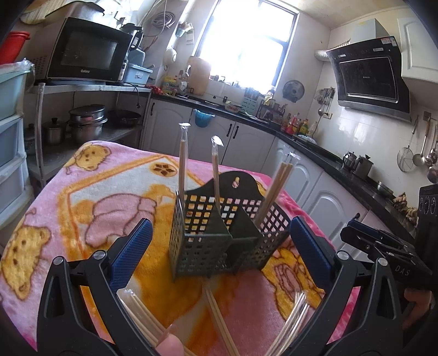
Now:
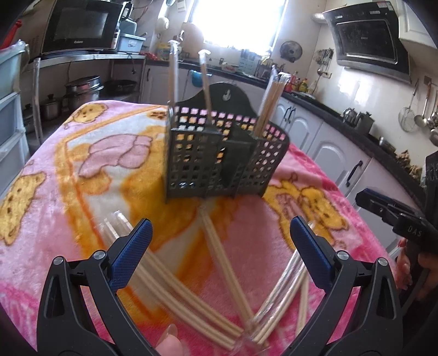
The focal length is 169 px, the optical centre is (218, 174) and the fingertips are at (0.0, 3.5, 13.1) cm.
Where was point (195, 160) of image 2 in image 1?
[203, 254]
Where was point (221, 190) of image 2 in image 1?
[224, 270]
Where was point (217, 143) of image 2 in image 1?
[226, 242]
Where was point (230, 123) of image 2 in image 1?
[237, 208]
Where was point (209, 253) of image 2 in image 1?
[212, 326]
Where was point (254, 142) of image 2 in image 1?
[259, 236]
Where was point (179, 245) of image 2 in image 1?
[188, 321]
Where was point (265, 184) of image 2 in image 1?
[265, 260]
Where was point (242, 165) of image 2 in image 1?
[246, 252]
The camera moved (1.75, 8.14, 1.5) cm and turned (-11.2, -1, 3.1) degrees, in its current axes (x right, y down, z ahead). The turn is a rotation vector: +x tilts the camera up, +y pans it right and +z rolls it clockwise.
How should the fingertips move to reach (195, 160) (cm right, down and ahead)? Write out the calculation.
Match in image 1: (203, 254)
Lens distortion: too large to triangulate
Depth: about 20.8 cm
Right of the camera = (x - centre x) * depth / focal length = (195 - 218) * 20.8 / 169 = -2.8 cm
Down from the camera = (y - centre y) * depth / focal length = (160 - 174) * 20.8 / 169 = -1.7 cm
From the fingertips = (right, down, depth) - fingertips = (-2.8, -1.7, 20.8) - (0.0, 3.5, 13.1) = (-2.8, -5.2, 7.7) cm
Between the fingers? no
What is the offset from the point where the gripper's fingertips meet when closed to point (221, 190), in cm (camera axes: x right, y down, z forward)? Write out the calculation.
Match in image 1: (224, 270)
Lens distortion: too large to triangulate
Depth: about 25.9 cm
Right of the camera = (x - centre x) * depth / focal length = (221 - 218) * 25.9 / 169 = 0.5 cm
Down from the camera = (y - centre y) * depth / focal length = (190 - 174) * 25.9 / 169 = 2.5 cm
From the fingertips = (right, down, depth) - fingertips = (0.5, 2.5, 25.9) - (0.0, 3.5, 13.1) = (0.5, -1.0, 12.8) cm
Between the fingers? no
